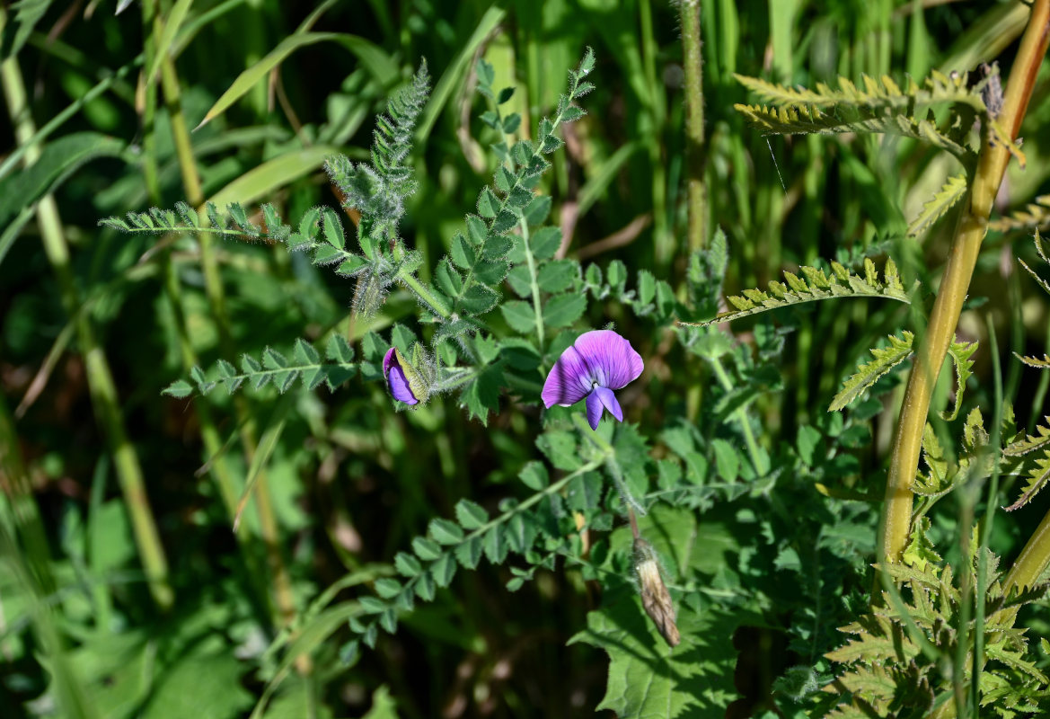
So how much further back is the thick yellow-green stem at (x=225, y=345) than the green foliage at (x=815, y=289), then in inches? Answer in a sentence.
The thick yellow-green stem at (x=225, y=345) is farther from the camera than the green foliage at (x=815, y=289) by 5.4 inches.
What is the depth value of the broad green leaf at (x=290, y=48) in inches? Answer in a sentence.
Relative to the camera, the broad green leaf at (x=290, y=48) sits at a depth of 14.8 inches.
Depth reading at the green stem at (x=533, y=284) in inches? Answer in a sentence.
The green stem at (x=533, y=284) lies at roughly 13.8 inches from the camera.
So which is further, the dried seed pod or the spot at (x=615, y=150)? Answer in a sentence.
Of the dried seed pod and the spot at (x=615, y=150), the camera is farther from the spot at (x=615, y=150).
